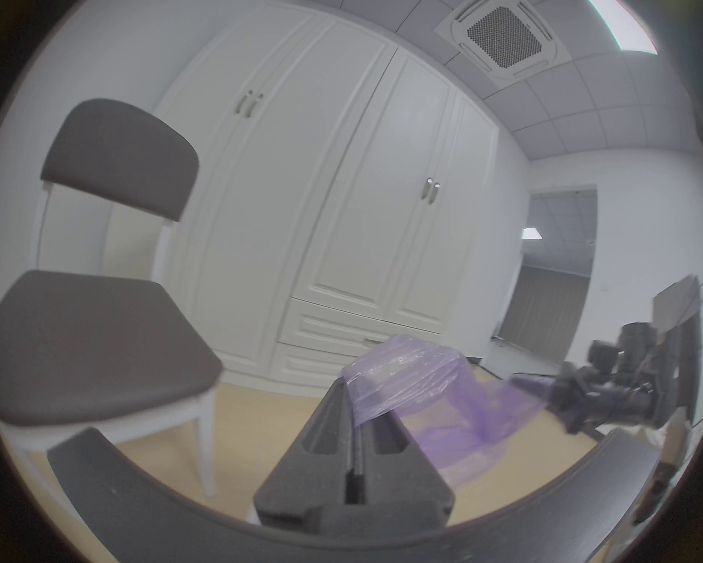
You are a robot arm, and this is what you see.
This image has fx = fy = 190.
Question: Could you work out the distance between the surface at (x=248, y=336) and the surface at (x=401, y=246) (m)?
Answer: 0.694

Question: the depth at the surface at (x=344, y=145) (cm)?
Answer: 61.7

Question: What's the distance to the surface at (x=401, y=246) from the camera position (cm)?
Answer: 77.3

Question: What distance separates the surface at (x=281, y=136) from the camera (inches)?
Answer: 21.4

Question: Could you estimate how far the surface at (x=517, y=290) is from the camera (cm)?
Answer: 510.6

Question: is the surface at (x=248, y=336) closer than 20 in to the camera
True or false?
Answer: false

